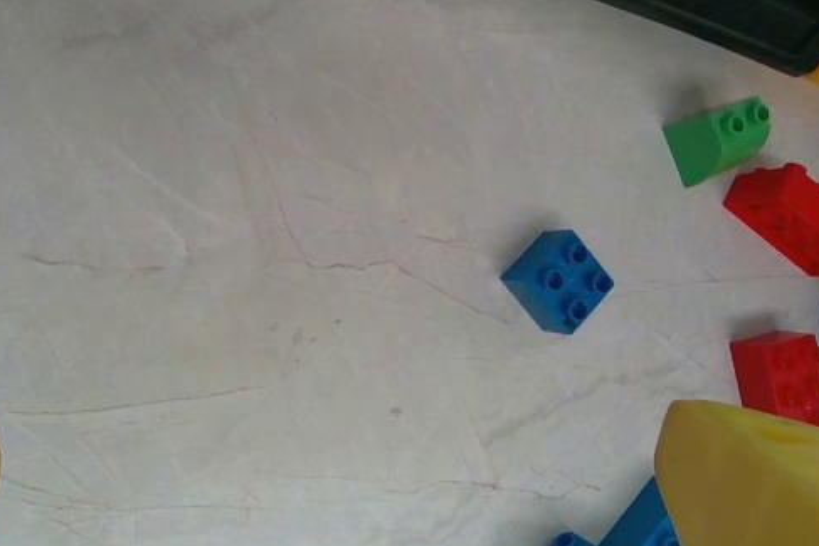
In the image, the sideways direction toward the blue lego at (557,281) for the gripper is right.
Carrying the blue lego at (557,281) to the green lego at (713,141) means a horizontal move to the right in the frame.
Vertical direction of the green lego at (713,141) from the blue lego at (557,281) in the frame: up
